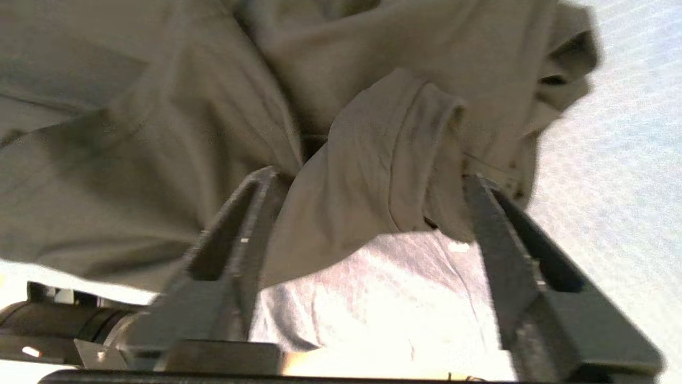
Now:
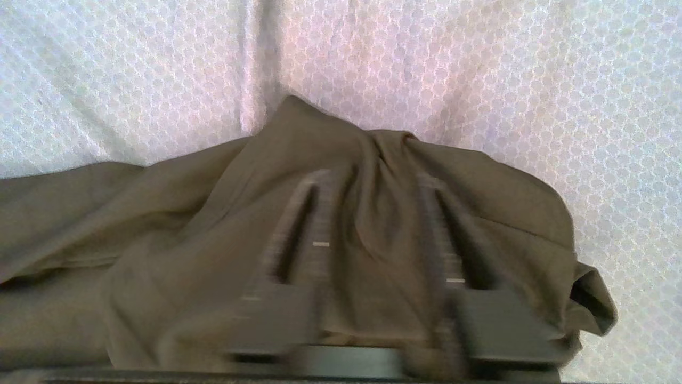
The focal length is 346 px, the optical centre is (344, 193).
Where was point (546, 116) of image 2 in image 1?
out of view
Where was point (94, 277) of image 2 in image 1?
out of view
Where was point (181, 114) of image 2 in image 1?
out of view
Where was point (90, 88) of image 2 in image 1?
out of view
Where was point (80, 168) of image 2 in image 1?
out of view
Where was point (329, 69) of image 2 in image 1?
out of view
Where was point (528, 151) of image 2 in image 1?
out of view
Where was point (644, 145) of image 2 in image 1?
out of view
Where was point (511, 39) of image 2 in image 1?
out of view
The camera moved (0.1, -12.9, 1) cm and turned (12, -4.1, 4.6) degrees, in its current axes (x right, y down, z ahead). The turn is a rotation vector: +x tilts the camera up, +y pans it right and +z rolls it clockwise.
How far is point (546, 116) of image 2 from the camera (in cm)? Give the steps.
Same point in image 1: out of view, so can't triangulate
Depth ≈ 19.2 cm
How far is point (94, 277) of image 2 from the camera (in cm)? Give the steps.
Same point in image 1: out of view, so can't triangulate
Depth ≈ 18.7 cm
